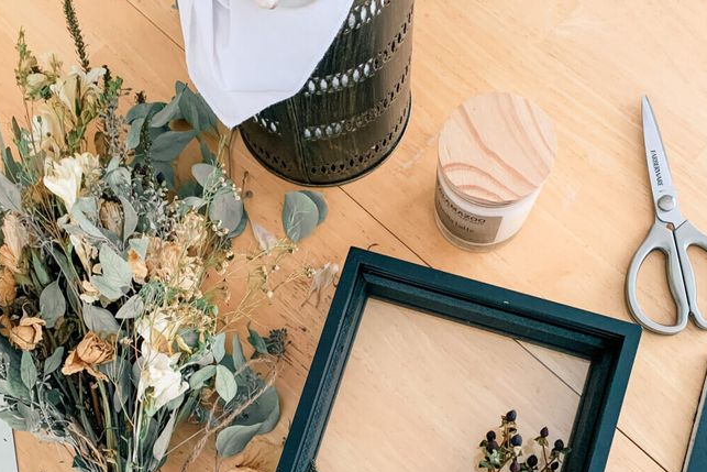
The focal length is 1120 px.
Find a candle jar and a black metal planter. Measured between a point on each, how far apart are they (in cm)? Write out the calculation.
Candle jar: at (492, 168), depth ≈ 77.2 cm
Black metal planter: at (348, 87), depth ≈ 77.9 cm
Offset across the image ≈ 11.4 cm
Depth offset = 77.9 − 77.2 = 0.7 cm
Straight-line distance = √(offset across the image² + depth offset²) = √(11.4² + 0.7²) = 11.4 cm
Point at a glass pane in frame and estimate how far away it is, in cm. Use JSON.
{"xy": [440, 439], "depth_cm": 86.7}
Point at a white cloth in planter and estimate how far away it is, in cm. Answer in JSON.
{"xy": [245, 31], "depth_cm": 68.0}
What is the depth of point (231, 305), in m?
0.896
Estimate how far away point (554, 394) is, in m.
0.861
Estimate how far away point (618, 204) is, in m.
0.892
